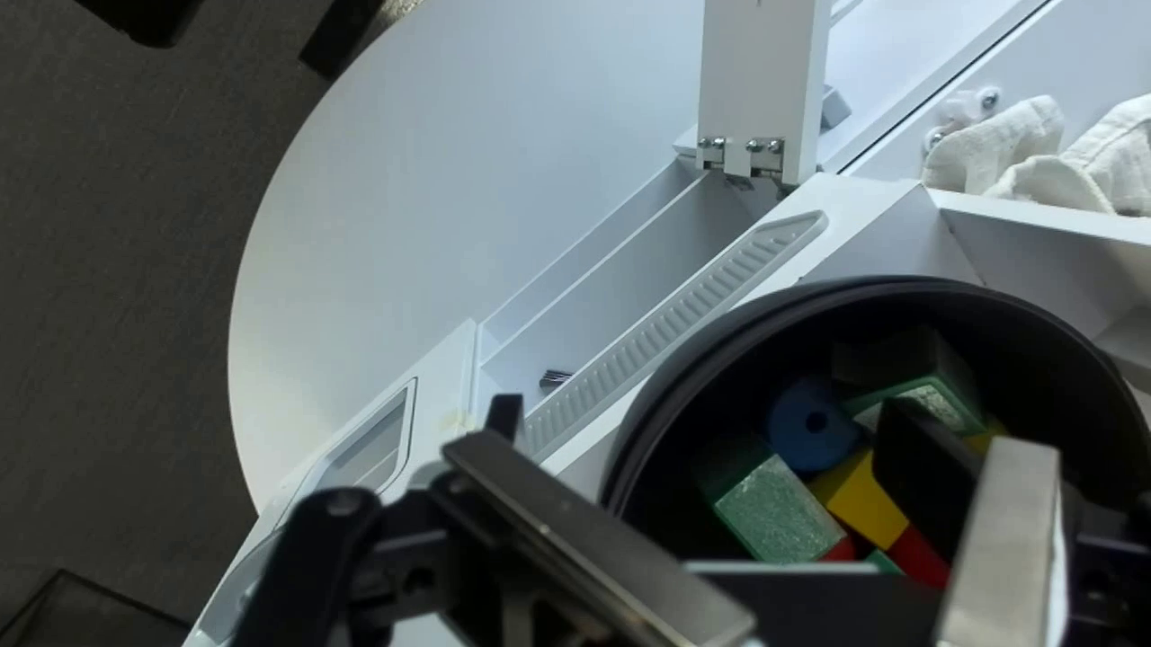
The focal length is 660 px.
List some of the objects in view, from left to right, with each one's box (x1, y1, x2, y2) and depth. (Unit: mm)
1. green block: [713, 456, 845, 564], 191 mm
2. green block: [833, 326, 986, 436], 188 mm
3. white cloth: [921, 96, 1064, 194], 307 mm
4. white cloth: [986, 94, 1151, 216], 310 mm

